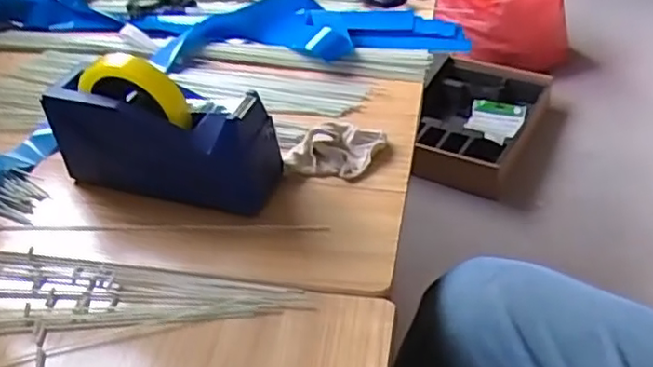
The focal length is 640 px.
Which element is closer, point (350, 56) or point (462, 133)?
point (350, 56)

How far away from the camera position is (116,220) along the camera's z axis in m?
0.58

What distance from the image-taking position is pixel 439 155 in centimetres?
128.5

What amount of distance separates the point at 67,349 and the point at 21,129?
32.4cm

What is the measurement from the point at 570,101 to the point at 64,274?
3.927 ft

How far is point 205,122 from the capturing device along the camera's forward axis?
0.55 m

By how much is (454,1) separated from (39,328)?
46.78 inches

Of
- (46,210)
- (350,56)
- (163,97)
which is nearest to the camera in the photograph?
(163,97)

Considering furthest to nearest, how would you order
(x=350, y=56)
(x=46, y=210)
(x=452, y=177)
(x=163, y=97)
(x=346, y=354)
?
(x=452, y=177), (x=350, y=56), (x=46, y=210), (x=163, y=97), (x=346, y=354)

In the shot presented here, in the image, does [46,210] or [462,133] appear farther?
[462,133]

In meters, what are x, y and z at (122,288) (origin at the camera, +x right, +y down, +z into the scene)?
(-0.166, 0.085, 0.517)

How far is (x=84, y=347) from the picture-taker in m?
0.48

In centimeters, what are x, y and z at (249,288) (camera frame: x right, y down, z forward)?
(-6.1, 8.3, 50.5)

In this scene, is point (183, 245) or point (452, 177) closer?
point (183, 245)

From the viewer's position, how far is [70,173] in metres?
0.61

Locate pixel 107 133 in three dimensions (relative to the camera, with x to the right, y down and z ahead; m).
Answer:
(-0.193, -0.044, 0.563)

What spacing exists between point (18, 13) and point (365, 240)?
614 millimetres

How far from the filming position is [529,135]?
128.2 cm

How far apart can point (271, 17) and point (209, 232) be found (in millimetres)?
368

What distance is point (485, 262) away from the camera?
1.748 ft

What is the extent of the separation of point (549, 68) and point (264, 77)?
3.565 feet

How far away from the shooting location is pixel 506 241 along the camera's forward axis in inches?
48.75

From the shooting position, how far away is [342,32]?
73.5 cm
